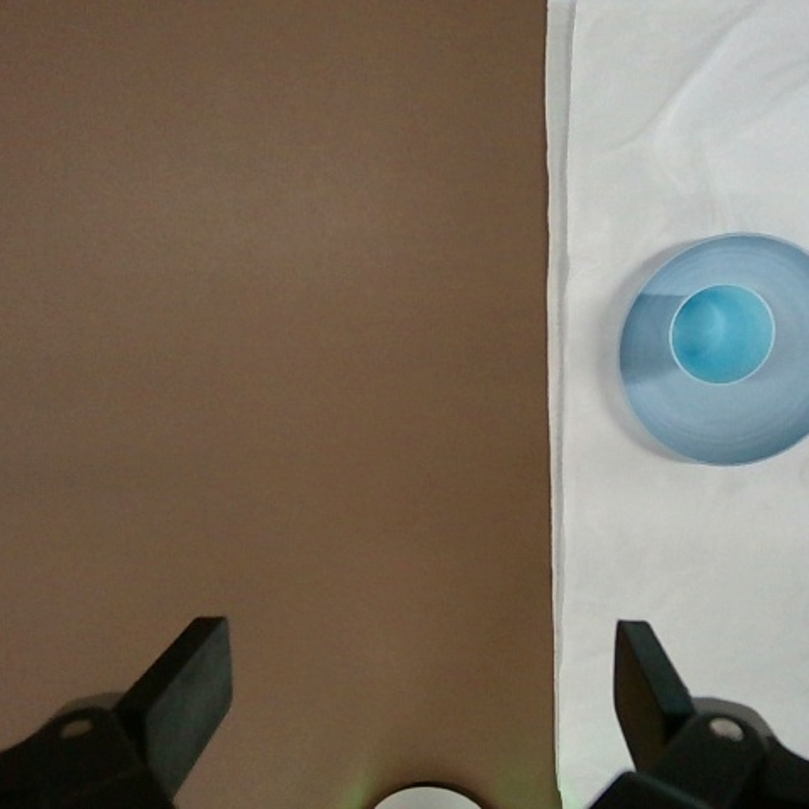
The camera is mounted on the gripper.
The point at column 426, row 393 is 0.000 metres above the table.
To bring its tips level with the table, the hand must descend 0.435 metres.
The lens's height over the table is 0.583 metres.
